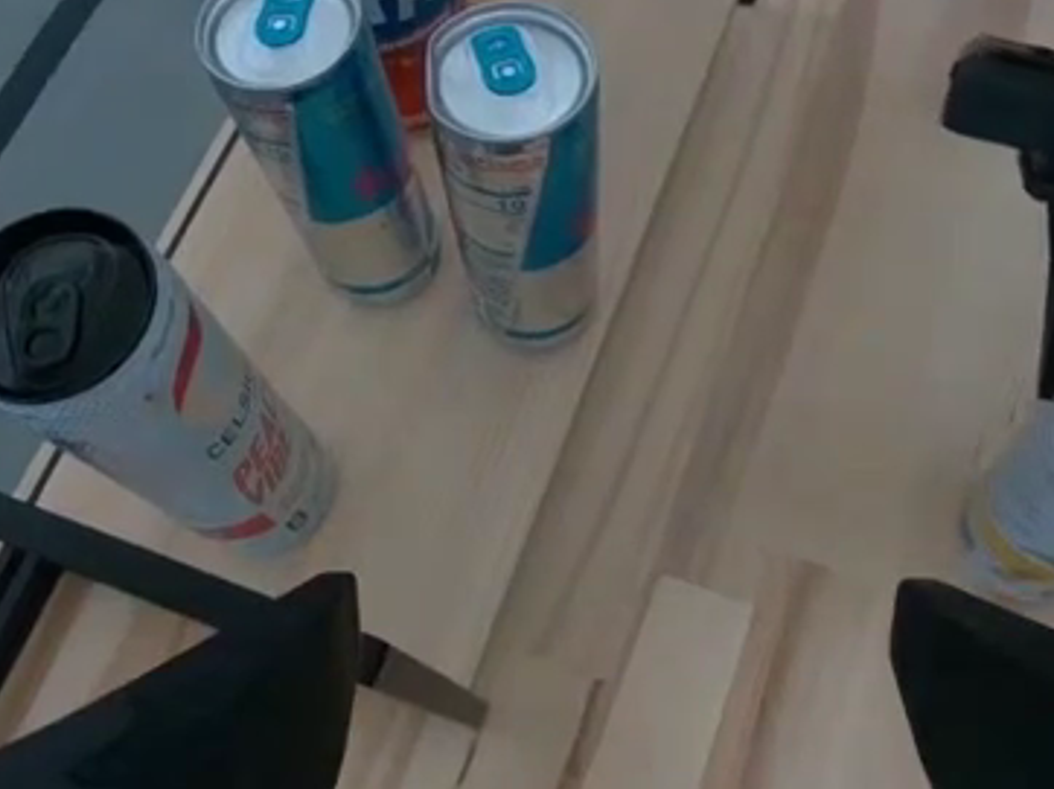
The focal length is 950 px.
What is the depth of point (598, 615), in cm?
39.8
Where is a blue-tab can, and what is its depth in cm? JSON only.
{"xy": [283, 36], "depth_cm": 28.1}
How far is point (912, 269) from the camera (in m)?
0.444
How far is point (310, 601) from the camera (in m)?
0.095
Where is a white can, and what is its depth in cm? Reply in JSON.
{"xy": [88, 342], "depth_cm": 22.9}
